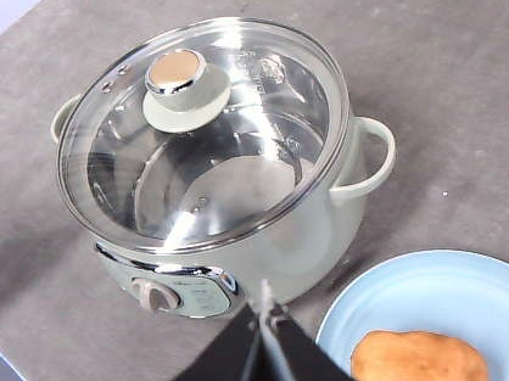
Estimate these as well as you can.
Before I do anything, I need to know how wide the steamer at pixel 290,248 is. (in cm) About 24 cm.
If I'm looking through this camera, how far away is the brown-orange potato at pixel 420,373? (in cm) About 37 cm.
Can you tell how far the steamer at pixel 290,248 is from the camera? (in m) About 0.41 m.
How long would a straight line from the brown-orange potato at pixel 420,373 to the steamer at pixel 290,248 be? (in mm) About 124 mm.
